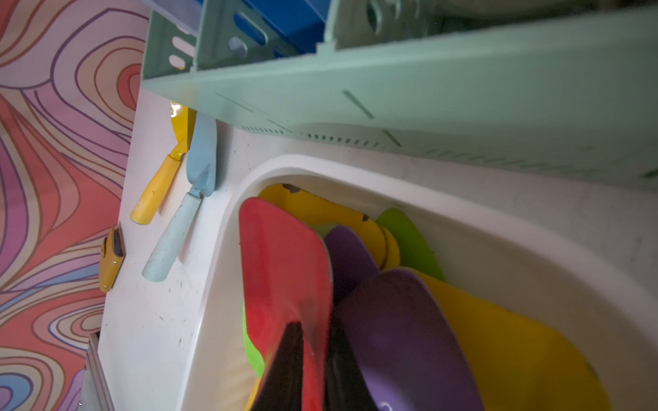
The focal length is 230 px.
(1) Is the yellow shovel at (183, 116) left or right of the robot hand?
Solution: left
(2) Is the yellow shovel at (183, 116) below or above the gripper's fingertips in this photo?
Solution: above
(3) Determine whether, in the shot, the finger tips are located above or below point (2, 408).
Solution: above
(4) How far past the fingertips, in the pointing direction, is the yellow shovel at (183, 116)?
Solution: ~24.1cm
